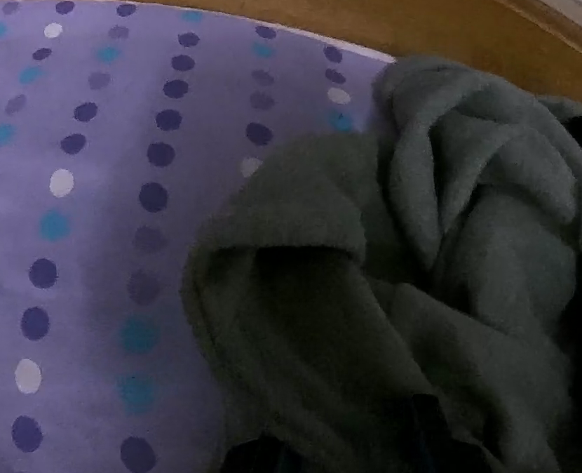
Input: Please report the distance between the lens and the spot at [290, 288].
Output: 0.12 meters.
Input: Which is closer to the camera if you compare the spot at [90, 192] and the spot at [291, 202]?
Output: The spot at [291, 202].
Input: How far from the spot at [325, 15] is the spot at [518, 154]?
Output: 0.16 meters.
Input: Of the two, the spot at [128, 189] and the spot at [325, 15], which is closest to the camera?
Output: The spot at [128, 189].
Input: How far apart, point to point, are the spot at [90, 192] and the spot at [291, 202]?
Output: 0.10 meters.
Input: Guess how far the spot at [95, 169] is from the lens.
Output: 0.18 meters.
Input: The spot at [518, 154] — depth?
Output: 0.16 meters.
